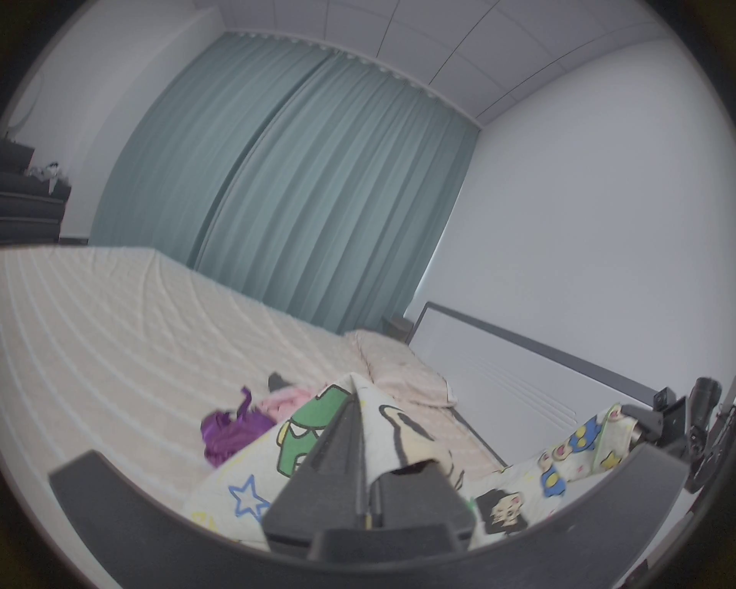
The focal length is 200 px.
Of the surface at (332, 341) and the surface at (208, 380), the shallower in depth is the surface at (208, 380).
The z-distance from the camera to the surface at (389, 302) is 1745 mm.
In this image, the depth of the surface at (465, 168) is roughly 1667 mm.
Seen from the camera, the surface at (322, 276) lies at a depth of 1480 mm.
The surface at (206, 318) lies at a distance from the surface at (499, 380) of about 1195 mm.
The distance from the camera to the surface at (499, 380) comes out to 672 mm.
